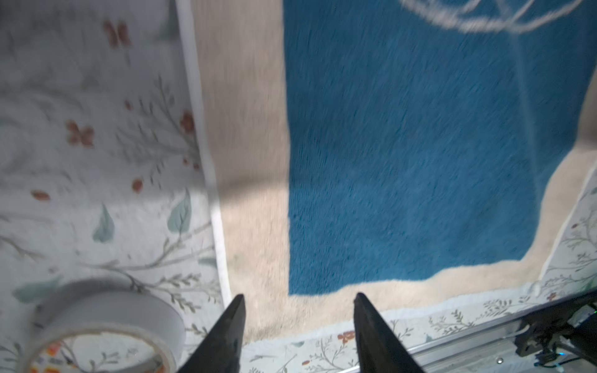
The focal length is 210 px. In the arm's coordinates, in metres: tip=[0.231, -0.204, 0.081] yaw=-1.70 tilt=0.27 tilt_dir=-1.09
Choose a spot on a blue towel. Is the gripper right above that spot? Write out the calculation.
Blue towel: at (434, 117)
Spot straight below the gripper: (277, 231)
Error right in the picture ≈ 0.102 m
Error up in the picture ≈ 0.075 m
Picture right, in the arm's axes = (cos(yaw), sin(yaw)) = (cos(-1.70), sin(-1.70)) = (-0.129, -0.992)
Picture up, in the arm's axes = (-sin(yaw), cos(yaw)) = (0.992, -0.129)
Move = error right × picture right + error up × picture up = 0.102 × (-0.129, -0.992) + 0.075 × (0.992, -0.129) = (0.061, -0.111) m
Goal = tip + move = (0.231, -0.204) + (0.061, -0.111) = (0.292, -0.315) m
Distance to move = √(0.061² + (-0.111)²) = 0.127 m
Lined up (within 0.02 m)? 0.127 ≥ 0.02, so no
